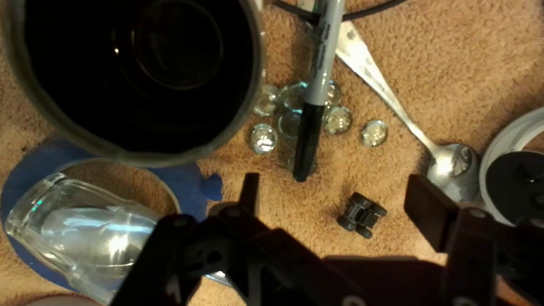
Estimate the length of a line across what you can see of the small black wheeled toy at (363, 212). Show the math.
Physical size ≈ 2.4 cm
Endpoints: (352, 231), (371, 200)
Size in pixels = √((371 - 352)² + (231 - 200)²) = 36 px
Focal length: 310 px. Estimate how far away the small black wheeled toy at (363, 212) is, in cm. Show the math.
Depth = focal length · physical size / size in pixels = 310 · 2.4 / 36 = 20.7 cm
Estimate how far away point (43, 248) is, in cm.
15.1
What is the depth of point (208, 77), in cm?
17.5
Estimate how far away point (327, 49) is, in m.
0.165
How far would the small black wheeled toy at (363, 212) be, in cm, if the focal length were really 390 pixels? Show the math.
Depth = focal length · physical size / size in pixels = 390 · 2.4 / 36 = 26.0 cm
